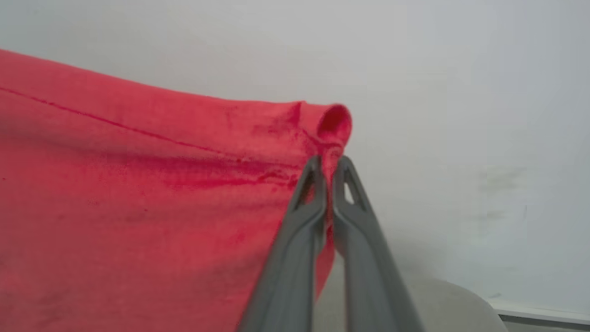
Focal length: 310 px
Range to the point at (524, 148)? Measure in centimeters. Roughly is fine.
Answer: about 43 centimeters
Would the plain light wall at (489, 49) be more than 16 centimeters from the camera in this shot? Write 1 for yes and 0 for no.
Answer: 1
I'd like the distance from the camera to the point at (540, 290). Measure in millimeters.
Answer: about 646 millimeters
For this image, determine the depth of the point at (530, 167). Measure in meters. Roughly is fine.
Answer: about 0.45 meters
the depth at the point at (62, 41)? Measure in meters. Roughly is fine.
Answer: about 0.44 meters
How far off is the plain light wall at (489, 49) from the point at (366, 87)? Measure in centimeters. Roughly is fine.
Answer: about 16 centimeters
